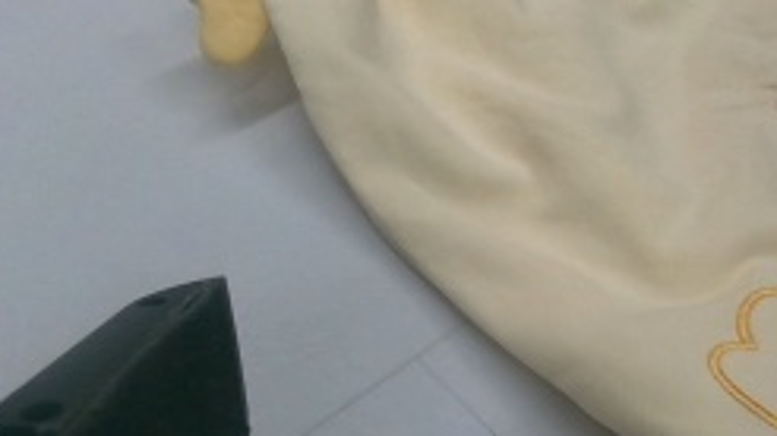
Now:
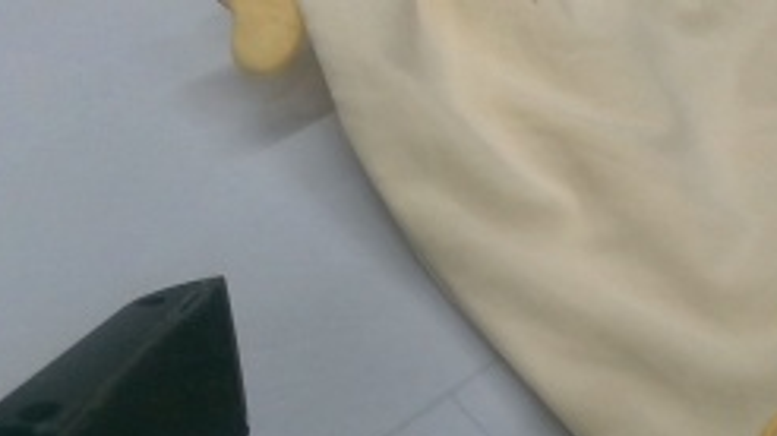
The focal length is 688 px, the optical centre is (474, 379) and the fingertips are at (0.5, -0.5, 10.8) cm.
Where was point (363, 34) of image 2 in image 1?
[326, 26]
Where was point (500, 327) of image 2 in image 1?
[463, 293]
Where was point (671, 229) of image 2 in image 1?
[619, 199]
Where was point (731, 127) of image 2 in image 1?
[676, 109]
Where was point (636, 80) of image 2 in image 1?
[587, 66]
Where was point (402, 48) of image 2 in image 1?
[364, 39]
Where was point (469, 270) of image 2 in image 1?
[431, 241]
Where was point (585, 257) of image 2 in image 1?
[541, 227]
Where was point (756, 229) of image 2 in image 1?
[698, 199]
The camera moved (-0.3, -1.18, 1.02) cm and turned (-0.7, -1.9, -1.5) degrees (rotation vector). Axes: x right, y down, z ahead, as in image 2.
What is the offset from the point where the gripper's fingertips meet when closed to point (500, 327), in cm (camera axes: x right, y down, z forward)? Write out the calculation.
Match in image 1: (463, 293)
Lens distortion: small
Corrected for the turn = (463, 293) rotated by (0.7, 1.9, 1.5) degrees = (488, 284)
Disparity in y = 284 - 327 = -43 px
Pixels from centre = 284 - 379 = -95 px
Depth = (focal length * move down - pixels from centre * move ahead) / disparity = (688 * (-1.18) - (-95) * 1.02) / (-43) = (-811.84 - (-96.9)) / (-43) = -714.94 / (-43) = 16.6 cm
Right of the camera = (x - centre x) * depth / focal length = (500 - 474) * 16.6 / 688 = 0.6 cm
Down from the camera = (y - centre y) * depth / focal length = (327 - 379) * 16.6 / 688 = -1.3 cm
Offset = (right, down, depth) - fingertips = (0.6, -1.3, 16.6) - (0.5, -0.5, 10.8) = (0.1, -0.8, 5.8) cm
Between the fingers? no
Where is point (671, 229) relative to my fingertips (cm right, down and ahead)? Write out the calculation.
Match in image 1: (619, 199)
Lens distortion: small
Corrected for the turn = (619, 199) rotated by (0.7, 1.9, 1.5) degrees = (648, 193)
Disparity in y = 193 - 229 = -36 px
Pixels from centre = 193 - 379 = -186 px
Depth = (focal length * move down - pixels from centre * move ahead) / disparity = (688 * (-1.18) - (-186) * 1.02) / (-36) = (-811.84 - (-189.72)) / (-36) = -622.12 / (-36) = 17.3 cm
Right of the camera = (x - centre x) * depth / focal length = (671 - 474) * 17.3 / 688 = 5.0 cm
Down from the camera = (y - centre y) * depth / focal length = (229 - 379) * 17.3 / 688 = -3.8 cm
Offset = (right, down, depth) - fingertips = (5.0, -3.8, 17.3) - (0.5, -0.5, 10.8) = (4.5, -3.3, 6.5) cm
Between the fingers? no
